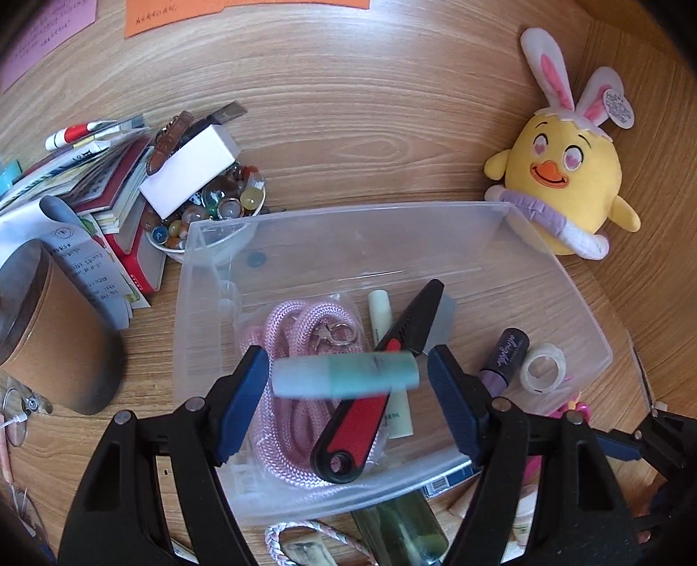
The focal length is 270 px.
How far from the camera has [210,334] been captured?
147 millimetres

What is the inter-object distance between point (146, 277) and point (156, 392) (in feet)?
0.29

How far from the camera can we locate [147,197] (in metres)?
0.15

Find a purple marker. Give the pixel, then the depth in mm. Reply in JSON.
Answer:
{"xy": [505, 357], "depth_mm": 167}

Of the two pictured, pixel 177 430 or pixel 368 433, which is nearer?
pixel 177 430

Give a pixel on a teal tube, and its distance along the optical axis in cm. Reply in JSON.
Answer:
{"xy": [345, 376], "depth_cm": 11.9}

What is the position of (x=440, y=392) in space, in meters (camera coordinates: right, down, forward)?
(0.036, 0.042, 0.096)

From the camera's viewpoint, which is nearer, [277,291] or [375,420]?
[375,420]

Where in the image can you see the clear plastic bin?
(564,280)

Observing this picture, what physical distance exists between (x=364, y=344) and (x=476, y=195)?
0.29 m

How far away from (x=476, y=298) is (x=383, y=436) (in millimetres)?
153

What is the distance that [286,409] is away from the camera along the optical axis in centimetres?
13.8

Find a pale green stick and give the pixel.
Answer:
(385, 330)

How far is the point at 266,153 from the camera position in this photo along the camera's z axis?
0.24 meters

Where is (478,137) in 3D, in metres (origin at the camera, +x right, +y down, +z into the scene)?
(0.164, -0.182, 0.281)

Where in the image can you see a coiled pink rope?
(300,419)

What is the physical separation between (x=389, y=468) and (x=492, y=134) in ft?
1.22

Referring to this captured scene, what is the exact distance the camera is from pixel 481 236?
0.23 meters

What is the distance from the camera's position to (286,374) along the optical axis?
4.55 inches

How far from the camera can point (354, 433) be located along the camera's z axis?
114 millimetres

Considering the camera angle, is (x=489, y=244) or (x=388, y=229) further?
(x=489, y=244)

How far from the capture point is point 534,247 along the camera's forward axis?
18.8 cm
